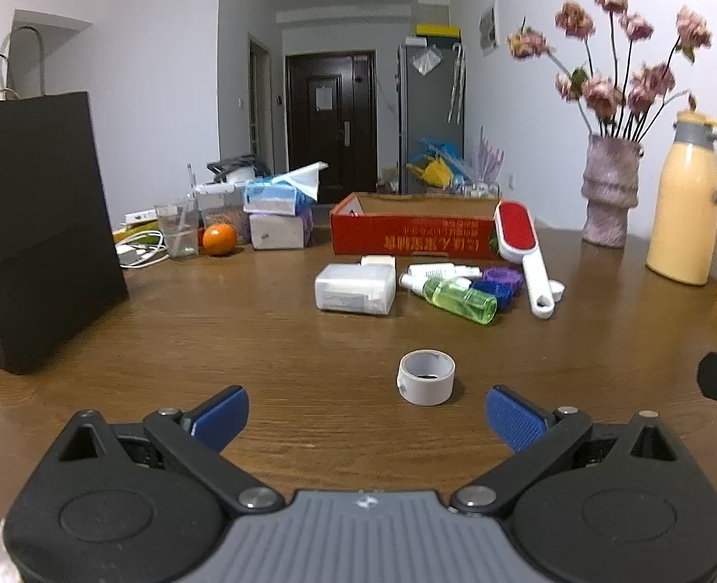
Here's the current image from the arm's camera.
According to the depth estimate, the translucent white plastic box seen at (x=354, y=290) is 41.2 cm from the camera.
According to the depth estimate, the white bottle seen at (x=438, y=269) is 48.1 cm from the camera.
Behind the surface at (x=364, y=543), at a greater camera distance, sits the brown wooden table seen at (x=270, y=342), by 32.7 cm.
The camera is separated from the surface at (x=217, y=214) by 69.5 cm.
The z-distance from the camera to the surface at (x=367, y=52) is 414.0 cm.
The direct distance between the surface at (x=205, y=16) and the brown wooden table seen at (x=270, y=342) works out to 307.7 cm.
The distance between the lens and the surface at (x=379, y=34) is 401.3 cm.
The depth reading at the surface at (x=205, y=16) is 218.0 cm.
